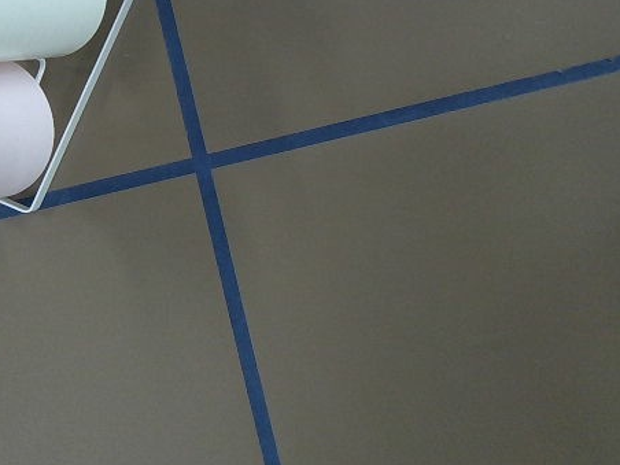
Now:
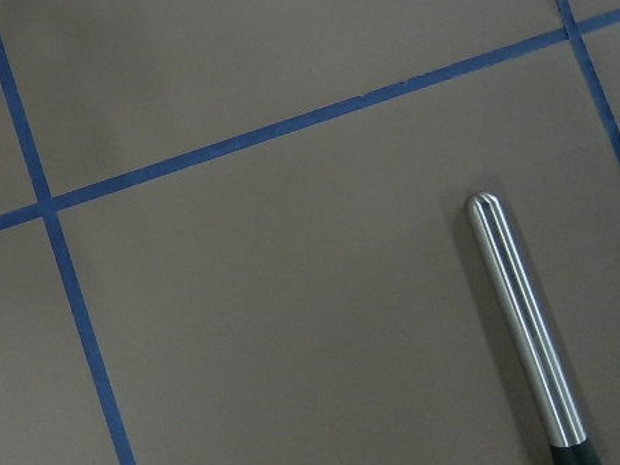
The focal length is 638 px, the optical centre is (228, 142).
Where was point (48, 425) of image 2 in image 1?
[187, 390]
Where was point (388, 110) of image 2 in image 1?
[589, 90]
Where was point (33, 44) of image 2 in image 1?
out of view
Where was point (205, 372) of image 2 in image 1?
[356, 355]
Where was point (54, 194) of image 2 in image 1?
[209, 150]
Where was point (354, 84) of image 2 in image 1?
[553, 57]
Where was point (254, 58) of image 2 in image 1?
[441, 18]
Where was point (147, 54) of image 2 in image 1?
[322, 5]
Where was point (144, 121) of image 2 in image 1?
[313, 79]
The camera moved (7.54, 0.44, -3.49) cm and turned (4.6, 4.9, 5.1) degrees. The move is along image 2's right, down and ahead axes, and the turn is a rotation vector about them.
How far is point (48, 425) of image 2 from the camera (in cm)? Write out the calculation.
Same point in image 1: (187, 390)
Lens distortion: small
Corrected for the turn = (187, 390) rotated by (-4.6, -4.9, -5.1) degrees = (155, 459)
Shift in x = 155 - 48 = 107 px
Pixels from centre = 155 - 228 = -73 px
Depth = (focal length × move right - pixels from centre × move ahead) / shift = (638 × 7.54 - (-73) × (-3.49)) / 107 = (4810.52 - 254.77) / 107 = 4555.75 / 107 = 42.6 cm
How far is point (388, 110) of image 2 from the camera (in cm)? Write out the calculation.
Same point in image 1: (589, 90)
Lens distortion: small
Corrected for the turn = (589, 90) rotated by (-4.6, -4.9, -5.1) degrees = (515, 114)
Shift in x = 515 - 388 = 127 px
Pixels from centre = 515 - 228 = 287 px
Depth = (focal length × move right - pixels from centre × move ahead) / shift = (638 × 7.54 - 287 × (-3.49)) / 127 = (4810.52 - (-1001.63)) / 127 = 5812.15 / 127 = 45.8 cm
